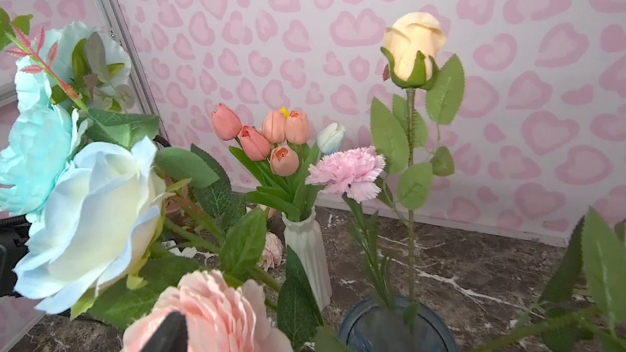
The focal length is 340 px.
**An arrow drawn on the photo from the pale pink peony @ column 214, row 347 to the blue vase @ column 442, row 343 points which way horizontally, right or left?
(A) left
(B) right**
(B)

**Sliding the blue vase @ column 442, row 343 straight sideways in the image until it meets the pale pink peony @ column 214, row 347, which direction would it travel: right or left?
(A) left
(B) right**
(A)

